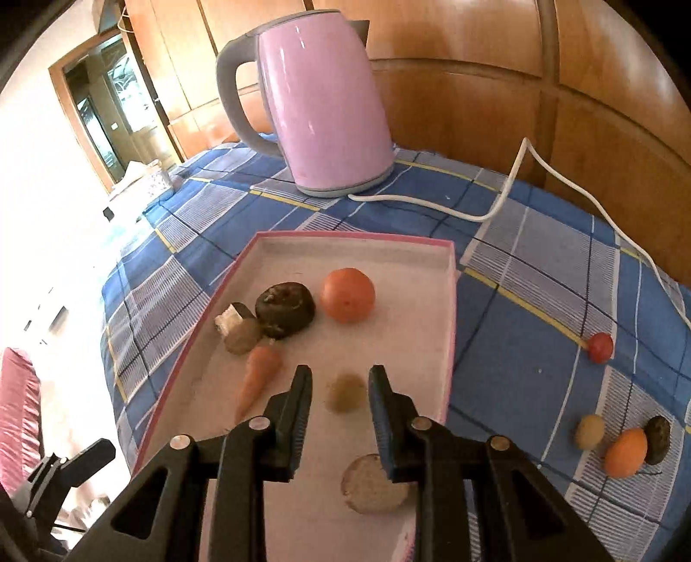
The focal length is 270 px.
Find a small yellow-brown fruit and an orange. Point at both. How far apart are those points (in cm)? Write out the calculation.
Small yellow-brown fruit: pixel (344, 392), depth: about 16.1 cm
Orange: pixel (347, 295), depth: about 17.6 cm
Offset in the image plane: about 6.2 cm
Depth offset = 17.6 - 16.1 = 1.5 cm
Total distance = sqrt(offset in the image plane^2 + depth offset^2) = sqrt(6.2^2 + 1.5^2) = 6.4 cm
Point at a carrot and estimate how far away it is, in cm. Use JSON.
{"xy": [255, 381], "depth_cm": 17.0}
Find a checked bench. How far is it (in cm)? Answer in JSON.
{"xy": [539, 268], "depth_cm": 19.8}
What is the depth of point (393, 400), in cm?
8.9
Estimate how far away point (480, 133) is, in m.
0.286
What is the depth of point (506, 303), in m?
0.186
